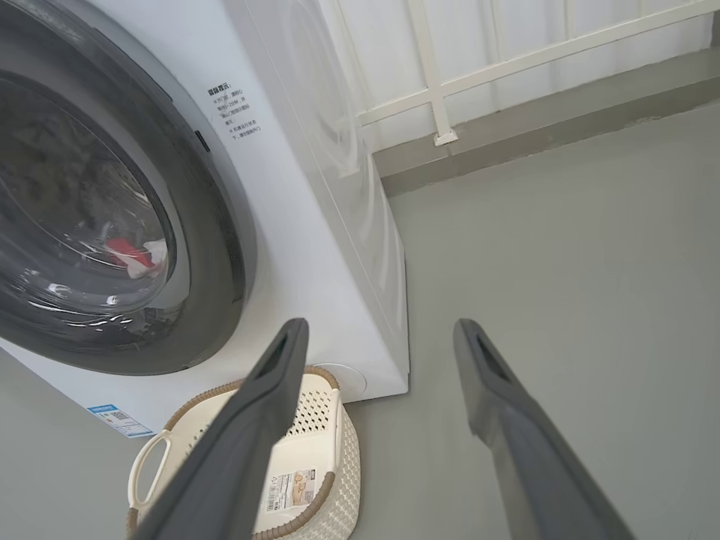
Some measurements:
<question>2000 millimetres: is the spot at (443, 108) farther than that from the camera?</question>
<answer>no</answer>
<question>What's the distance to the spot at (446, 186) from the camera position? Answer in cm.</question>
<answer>107.7 centimetres</answer>
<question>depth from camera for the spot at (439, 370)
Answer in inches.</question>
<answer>23.9 inches</answer>
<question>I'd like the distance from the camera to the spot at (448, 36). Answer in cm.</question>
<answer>102.7 centimetres</answer>
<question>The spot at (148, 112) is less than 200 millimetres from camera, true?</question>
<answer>no</answer>
